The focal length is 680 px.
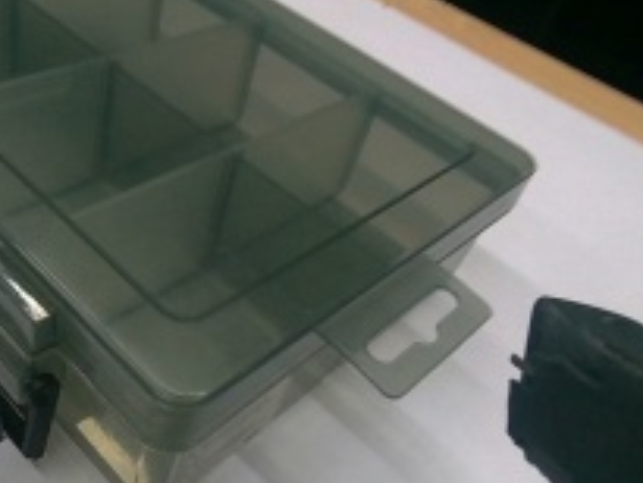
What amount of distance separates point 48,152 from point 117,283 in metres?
0.082

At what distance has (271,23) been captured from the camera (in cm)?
22.3

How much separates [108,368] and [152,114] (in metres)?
0.114

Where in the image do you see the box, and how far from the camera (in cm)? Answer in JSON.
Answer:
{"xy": [114, 148], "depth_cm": 19.9}

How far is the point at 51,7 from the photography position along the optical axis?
8.43 inches

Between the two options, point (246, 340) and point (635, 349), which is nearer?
point (635, 349)

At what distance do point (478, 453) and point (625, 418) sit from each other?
0.099 metres

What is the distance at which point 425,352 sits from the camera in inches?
5.78

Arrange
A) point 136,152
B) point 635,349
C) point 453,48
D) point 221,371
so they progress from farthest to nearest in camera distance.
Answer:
point 453,48 → point 136,152 → point 221,371 → point 635,349

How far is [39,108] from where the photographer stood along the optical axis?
172 millimetres

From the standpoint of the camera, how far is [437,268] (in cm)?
16.5

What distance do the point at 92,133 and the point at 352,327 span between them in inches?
4.08

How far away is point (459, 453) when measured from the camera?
17.4 centimetres

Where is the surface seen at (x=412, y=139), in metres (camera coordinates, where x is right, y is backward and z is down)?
(0.023, -0.194, -0.027)

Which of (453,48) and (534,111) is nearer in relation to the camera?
(534,111)

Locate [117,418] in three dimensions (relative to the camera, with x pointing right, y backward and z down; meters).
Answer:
(-0.036, -0.116, 0.032)

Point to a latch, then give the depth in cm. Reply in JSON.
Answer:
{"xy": [26, 384], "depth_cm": 11.9}

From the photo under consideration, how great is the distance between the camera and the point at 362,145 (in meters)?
0.184

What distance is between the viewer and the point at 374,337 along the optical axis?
0.147 meters
